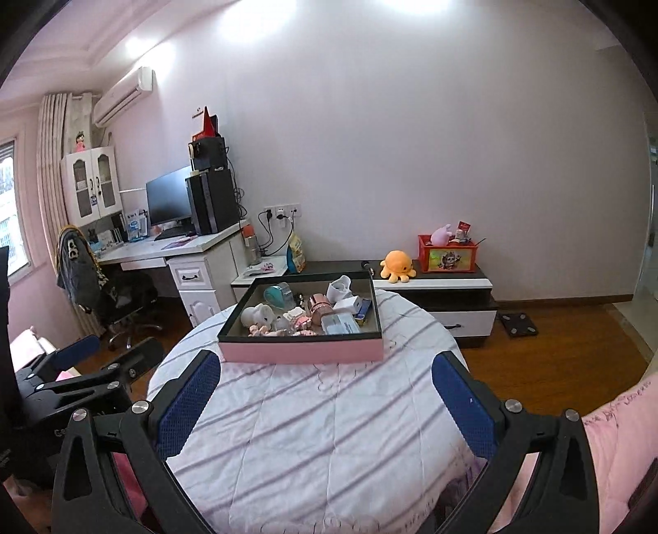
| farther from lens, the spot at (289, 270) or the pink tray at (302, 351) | The spot at (289, 270). |
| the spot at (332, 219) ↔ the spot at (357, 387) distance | 130.0cm. |
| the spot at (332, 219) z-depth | 153.4cm. |
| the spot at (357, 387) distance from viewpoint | 34.9cm. |
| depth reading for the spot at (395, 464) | 22.5cm. |
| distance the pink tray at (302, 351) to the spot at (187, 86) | 204.2cm. |
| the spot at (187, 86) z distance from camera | 125.6cm. |
